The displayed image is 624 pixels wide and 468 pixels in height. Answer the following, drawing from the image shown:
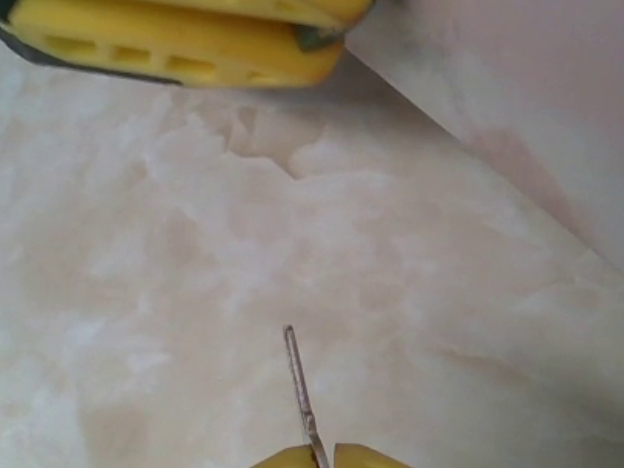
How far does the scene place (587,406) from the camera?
0.476 feet

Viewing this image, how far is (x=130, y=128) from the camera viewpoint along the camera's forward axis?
0.830 feet

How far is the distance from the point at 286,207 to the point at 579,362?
102mm

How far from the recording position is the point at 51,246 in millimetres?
234

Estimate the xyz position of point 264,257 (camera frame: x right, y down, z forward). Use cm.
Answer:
(-1.5, 0.8, 19.9)

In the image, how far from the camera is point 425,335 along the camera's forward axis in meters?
0.17

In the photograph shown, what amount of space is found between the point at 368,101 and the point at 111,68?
10.5cm

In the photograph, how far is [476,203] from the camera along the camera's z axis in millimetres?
183

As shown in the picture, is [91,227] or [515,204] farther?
[91,227]

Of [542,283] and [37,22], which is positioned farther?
[542,283]

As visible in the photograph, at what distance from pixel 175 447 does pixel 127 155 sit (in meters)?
0.12

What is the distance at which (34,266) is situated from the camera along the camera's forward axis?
0.23 m

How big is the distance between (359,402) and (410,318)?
0.03 m

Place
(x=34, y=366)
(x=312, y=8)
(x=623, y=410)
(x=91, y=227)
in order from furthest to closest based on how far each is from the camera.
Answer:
(x=91, y=227)
(x=34, y=366)
(x=623, y=410)
(x=312, y=8)

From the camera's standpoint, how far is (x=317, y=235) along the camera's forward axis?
19.6cm

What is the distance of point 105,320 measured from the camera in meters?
0.21

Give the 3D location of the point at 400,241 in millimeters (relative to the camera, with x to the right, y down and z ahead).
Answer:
(27, 2, 185)

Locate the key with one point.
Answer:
[303,393]
